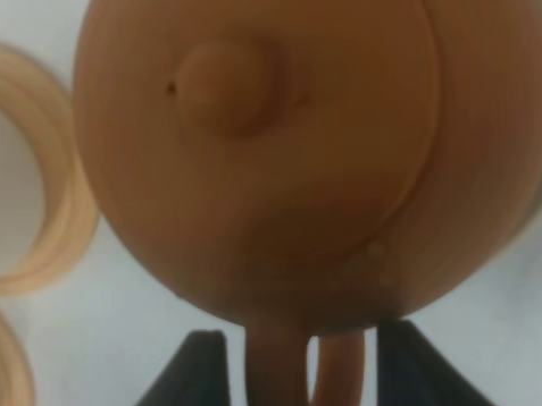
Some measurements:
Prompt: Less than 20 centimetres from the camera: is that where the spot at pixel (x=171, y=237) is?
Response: Yep

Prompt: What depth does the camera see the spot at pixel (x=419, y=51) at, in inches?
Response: About 4 inches

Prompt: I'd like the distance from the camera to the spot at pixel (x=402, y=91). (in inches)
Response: About 4 inches

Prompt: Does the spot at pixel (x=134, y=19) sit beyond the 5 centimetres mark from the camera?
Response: Yep

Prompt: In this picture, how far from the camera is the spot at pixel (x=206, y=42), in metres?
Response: About 0.10 metres

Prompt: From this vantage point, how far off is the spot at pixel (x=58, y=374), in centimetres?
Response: About 21 centimetres

